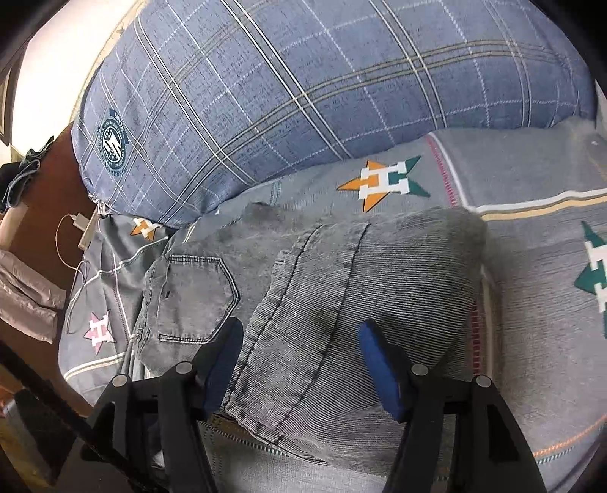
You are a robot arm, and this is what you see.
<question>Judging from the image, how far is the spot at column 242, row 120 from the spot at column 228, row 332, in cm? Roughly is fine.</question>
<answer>31cm</answer>
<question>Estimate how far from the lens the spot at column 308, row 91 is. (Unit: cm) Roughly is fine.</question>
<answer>24cm</answer>
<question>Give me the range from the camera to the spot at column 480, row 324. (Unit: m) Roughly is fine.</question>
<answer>0.12m</answer>
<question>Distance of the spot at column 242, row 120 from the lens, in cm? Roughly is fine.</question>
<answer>29cm</answer>
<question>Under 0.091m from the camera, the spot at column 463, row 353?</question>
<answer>no</answer>
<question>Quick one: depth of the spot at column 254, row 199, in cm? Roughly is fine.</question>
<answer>36cm</answer>
